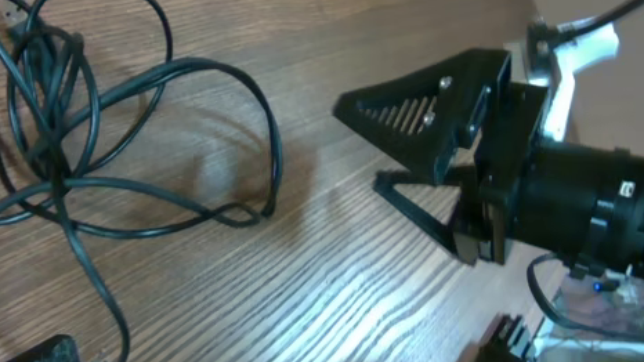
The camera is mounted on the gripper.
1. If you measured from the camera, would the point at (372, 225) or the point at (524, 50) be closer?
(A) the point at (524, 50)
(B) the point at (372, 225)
(A)
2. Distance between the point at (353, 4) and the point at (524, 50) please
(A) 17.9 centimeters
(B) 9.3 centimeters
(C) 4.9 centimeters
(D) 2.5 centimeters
(A)
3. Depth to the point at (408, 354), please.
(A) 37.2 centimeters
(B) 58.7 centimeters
(A)
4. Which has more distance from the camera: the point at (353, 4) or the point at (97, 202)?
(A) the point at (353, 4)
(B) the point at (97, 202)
(A)
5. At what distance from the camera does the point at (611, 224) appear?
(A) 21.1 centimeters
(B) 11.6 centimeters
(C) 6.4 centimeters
(A)
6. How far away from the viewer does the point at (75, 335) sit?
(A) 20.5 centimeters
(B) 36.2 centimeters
(A)
